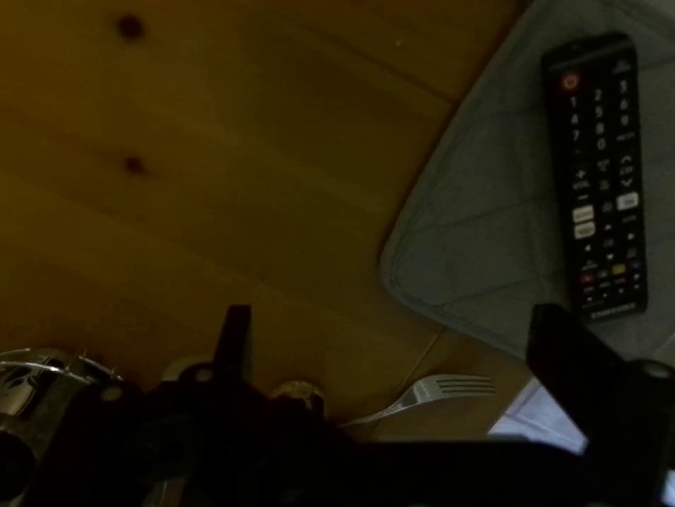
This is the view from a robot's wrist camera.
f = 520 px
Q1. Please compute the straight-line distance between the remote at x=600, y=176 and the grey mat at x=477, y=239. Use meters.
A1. I'd say 0.074 meters.

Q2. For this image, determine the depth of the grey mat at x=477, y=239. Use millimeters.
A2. Around 318 millimeters.

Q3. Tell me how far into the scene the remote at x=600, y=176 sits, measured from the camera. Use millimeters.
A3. Looks like 272 millimeters.

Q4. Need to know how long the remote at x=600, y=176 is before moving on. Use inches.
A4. I'd say 6.3 inches.

